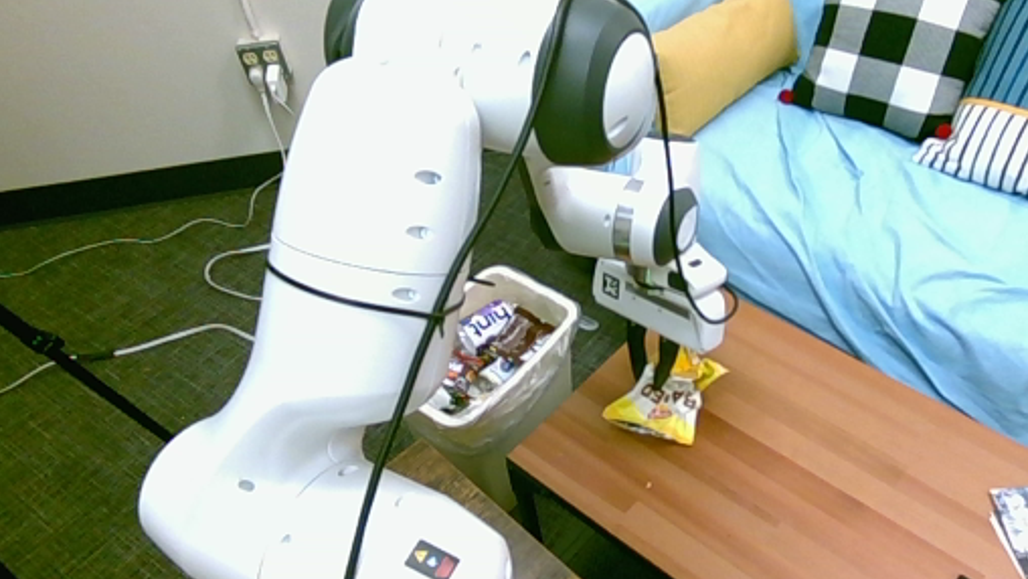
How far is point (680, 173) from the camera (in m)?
0.90
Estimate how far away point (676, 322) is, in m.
1.00
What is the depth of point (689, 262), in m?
0.97
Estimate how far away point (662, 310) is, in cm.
101.6
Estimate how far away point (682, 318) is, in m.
0.99
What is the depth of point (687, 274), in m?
0.95
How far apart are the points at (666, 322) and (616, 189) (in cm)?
21.7
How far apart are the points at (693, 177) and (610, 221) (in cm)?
13.2
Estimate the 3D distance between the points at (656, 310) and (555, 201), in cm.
23.8
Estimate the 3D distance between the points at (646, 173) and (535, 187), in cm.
13.4
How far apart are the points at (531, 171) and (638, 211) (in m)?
0.13
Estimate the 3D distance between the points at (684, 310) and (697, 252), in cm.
7.5
